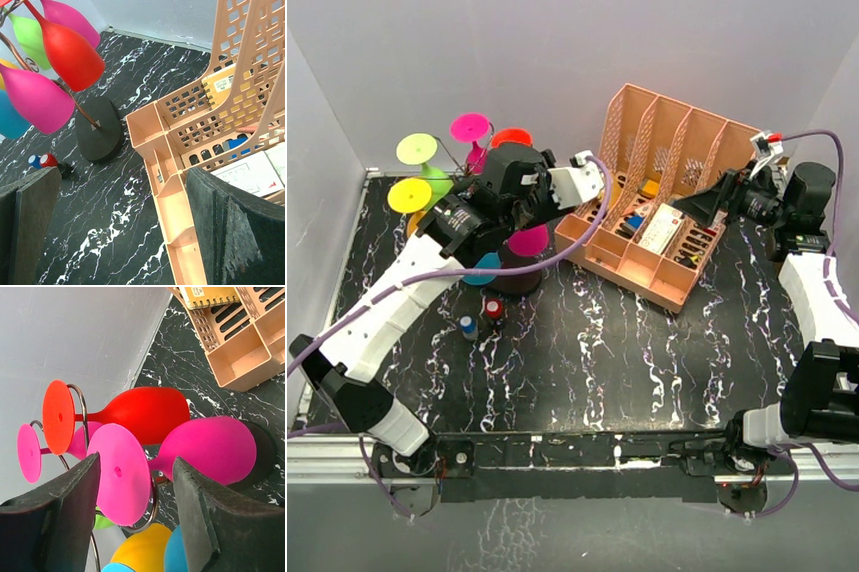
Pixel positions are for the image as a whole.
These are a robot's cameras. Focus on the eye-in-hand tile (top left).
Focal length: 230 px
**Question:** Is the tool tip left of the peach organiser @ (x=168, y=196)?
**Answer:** Yes.

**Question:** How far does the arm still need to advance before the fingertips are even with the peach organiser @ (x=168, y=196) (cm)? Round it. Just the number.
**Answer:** 11

